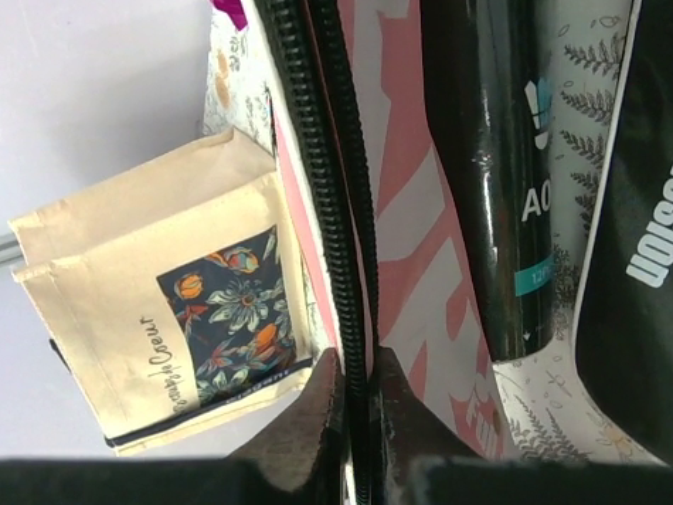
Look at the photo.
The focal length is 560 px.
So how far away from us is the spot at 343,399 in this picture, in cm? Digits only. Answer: 10.6
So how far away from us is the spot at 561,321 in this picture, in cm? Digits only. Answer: 30.5
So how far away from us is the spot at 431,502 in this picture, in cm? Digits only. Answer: 3.1
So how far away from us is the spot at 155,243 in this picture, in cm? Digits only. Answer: 52.8
